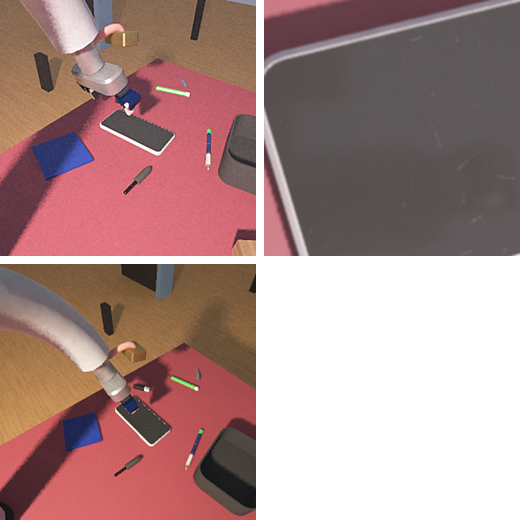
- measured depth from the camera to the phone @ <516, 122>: 154 millimeters
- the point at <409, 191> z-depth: 150 millimeters
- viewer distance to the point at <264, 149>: 152 millimeters
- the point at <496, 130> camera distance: 153 millimeters
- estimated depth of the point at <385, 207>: 150 millimeters
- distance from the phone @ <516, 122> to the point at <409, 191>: 34 millimeters
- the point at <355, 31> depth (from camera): 153 millimeters
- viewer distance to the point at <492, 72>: 151 millimeters
